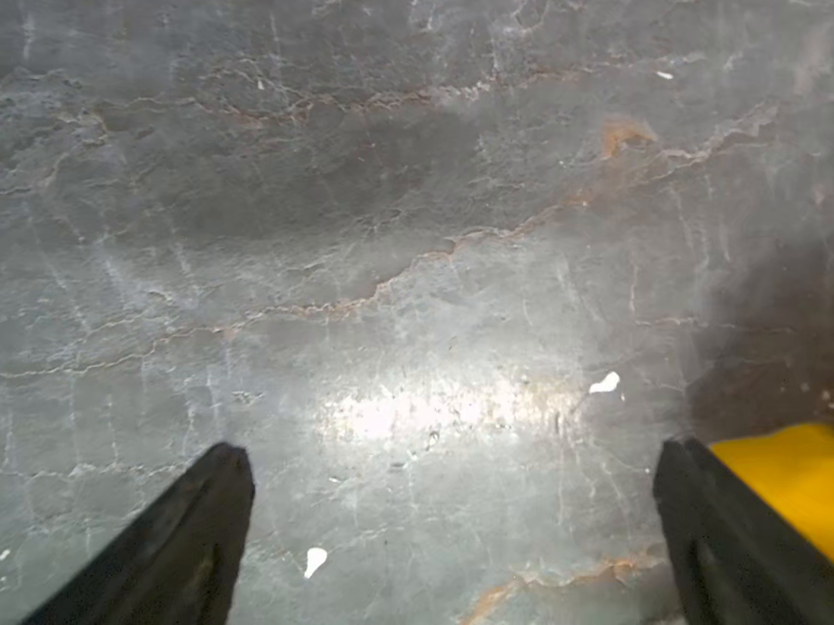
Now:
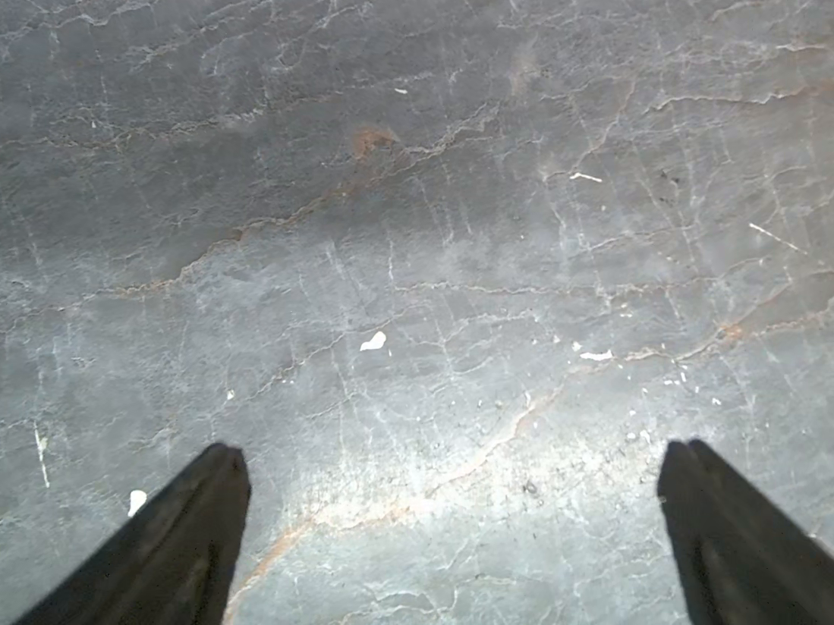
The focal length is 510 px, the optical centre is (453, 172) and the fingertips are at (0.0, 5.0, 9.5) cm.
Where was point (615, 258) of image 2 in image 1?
out of view
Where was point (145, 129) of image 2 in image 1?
[332, 97]
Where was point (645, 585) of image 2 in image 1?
out of view
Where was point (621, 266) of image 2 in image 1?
out of view
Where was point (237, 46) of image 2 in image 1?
out of view
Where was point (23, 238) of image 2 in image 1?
[162, 235]
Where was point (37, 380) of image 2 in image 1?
[186, 418]
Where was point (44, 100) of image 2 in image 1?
[189, 43]
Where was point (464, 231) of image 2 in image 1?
[720, 258]
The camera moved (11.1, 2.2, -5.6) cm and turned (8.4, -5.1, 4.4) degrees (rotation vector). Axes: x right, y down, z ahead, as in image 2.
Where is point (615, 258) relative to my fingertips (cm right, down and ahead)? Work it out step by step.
Same point in image 1: out of view, so can't triangulate
Estimated depth ≈ 22.7 cm
Right of the camera ≈ 7.2 cm
Down from the camera ≈ 3.6 cm
From the fingertips = (right, down, depth) - fingertips = (7.2, 3.6, 22.7) - (0.0, 5.0, 9.5) = (7.2, -1.4, 13.2) cm
Is that point where the fingertips would close? no
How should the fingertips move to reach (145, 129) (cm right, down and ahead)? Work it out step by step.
Same point in image 1: (332, 97)
Lens distortion: small
Without the rotation = (332, 97) rotated by (-8.4, 5.1, -4.4) degrees = (378, 180)
Disparity in x = 378 - 145 = 233 px
Pixels from centre = 378 - 453 = -75 px
Depth = (focal length · move right - pixels from centre · move ahead) / disparity = (510 · 11.1 - (-75) · (-5.6)) / 233 = (5661 - 420) / 233 = 5241 / 233 = 22.5 cm
Right of the camera = (x - centre x) · depth / focal length = (145 - 453) · 22.5 / 510 = -13.6 cm
Down from the camera = (y - centre y) · depth / focal length = (129 - 172) · 22.5 / 510 = -1.9 cm
From the fingertips = (right, down, depth) - fingertips = (-13.6, -1.9, 22.5) - (0.0, 5.0, 9.5) = (-13.6, -6.9, 13.0) cm
Is that point where the fingertips would close? no
